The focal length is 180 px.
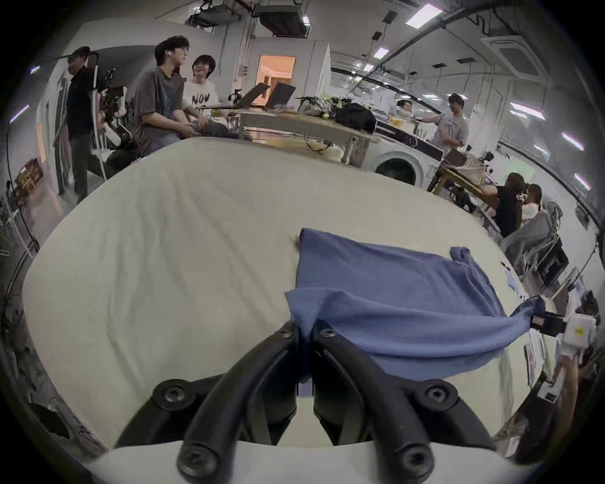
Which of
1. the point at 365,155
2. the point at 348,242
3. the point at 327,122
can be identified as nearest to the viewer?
the point at 348,242

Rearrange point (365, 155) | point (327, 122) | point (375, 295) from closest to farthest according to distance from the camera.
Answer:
point (375, 295) → point (327, 122) → point (365, 155)

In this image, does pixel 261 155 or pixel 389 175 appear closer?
pixel 261 155

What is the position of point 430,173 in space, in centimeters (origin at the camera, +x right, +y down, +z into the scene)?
(96.4, -52.6, 106.9)

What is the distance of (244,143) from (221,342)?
892 millimetres

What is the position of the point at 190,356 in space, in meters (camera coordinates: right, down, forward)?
(-0.135, 0.137, 0.160)

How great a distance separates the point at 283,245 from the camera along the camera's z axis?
0.325 meters

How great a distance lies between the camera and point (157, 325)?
0.559 ft

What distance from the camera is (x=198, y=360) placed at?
0.160m

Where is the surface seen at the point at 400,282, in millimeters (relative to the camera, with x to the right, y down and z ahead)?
(187, 77, 308)

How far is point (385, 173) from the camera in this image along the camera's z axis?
1182 mm

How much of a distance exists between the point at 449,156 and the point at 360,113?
3.529 feet

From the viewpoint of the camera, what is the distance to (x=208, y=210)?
350mm

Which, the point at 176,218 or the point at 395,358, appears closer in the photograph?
the point at 395,358

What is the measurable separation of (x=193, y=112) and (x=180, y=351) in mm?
1582

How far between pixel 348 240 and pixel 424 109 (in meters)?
8.916

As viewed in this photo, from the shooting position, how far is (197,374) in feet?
0.483

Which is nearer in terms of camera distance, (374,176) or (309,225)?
(309,225)

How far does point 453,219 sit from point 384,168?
654 mm

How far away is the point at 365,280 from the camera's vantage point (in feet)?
0.978

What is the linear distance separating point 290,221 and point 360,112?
975 millimetres

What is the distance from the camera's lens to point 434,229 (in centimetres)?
52.5

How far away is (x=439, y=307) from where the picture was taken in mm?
276
